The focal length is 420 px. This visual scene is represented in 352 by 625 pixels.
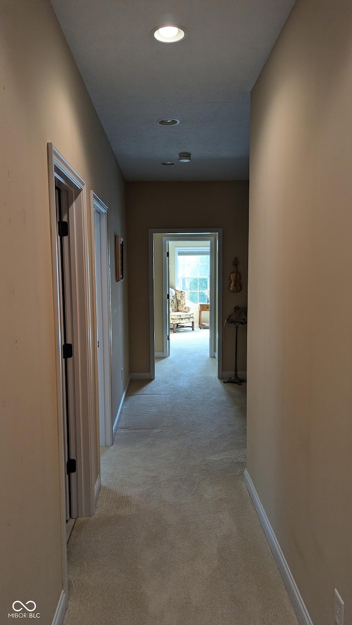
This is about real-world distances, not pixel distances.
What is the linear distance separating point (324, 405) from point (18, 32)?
61.8 inches

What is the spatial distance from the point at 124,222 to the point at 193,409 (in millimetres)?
2283

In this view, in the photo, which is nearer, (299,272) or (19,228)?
(19,228)

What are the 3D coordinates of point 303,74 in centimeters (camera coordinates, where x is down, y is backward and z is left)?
(-94, -166, -50)

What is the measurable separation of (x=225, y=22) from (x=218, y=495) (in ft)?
8.70

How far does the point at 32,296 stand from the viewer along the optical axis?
1.42 m

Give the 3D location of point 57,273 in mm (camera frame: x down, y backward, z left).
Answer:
(-161, -1738, 491)

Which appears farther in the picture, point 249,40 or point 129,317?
point 129,317

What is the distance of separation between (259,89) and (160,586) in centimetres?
267

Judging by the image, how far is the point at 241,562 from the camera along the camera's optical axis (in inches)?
83.3

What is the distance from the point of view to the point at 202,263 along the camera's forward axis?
414 inches

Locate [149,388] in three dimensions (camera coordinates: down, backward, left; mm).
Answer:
(936, -5191, 323)

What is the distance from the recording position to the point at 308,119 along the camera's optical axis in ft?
5.25

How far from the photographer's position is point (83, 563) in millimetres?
2115

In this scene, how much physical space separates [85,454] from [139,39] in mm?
2246

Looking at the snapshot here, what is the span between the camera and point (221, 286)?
5.48 m

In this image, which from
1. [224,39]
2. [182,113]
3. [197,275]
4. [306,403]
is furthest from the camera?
[197,275]

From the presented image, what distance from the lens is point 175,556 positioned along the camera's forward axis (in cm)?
217

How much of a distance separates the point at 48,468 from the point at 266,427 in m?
1.21

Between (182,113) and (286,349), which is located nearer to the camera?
(286,349)

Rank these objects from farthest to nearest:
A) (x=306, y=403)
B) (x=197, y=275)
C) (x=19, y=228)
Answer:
(x=197, y=275) > (x=306, y=403) > (x=19, y=228)

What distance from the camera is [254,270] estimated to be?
258 cm

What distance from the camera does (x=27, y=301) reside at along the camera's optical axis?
1.37 meters
